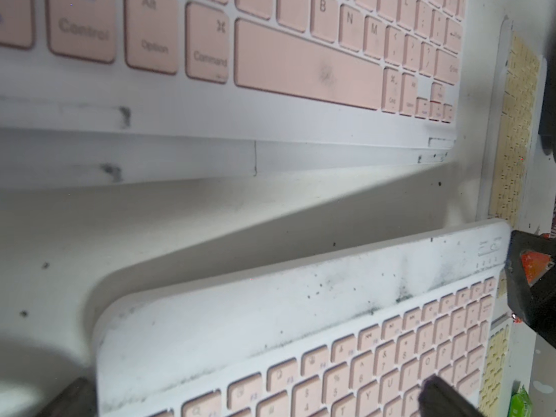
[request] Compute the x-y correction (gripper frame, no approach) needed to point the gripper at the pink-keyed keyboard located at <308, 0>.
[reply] 0.018 m right / 0.092 m up
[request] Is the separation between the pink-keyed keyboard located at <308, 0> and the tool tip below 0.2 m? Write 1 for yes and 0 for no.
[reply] 1
